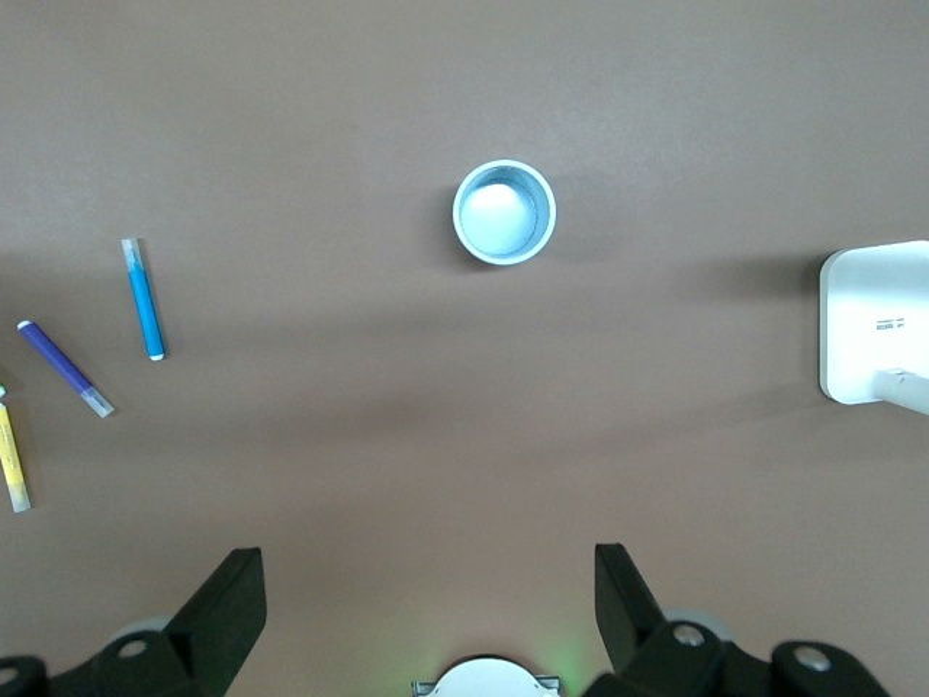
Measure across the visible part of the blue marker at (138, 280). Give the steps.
Actual size ≈ 13.1 cm
Endpoints: (129, 238), (157, 358)
Size in the image = √((157 − 129)² + (358 − 238)²) = 123 px
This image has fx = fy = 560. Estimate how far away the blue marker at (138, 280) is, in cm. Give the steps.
Depth = focal length × actual size / size in the image = 560 × 13.1 / 123 = 59.6 cm
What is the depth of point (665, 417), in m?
0.630
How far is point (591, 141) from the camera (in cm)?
56.7
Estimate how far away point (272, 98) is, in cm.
56.1
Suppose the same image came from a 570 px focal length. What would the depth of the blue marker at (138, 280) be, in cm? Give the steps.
Depth = focal length × actual size / size in the image = 570 × 13.1 / 123 = 60.7 cm
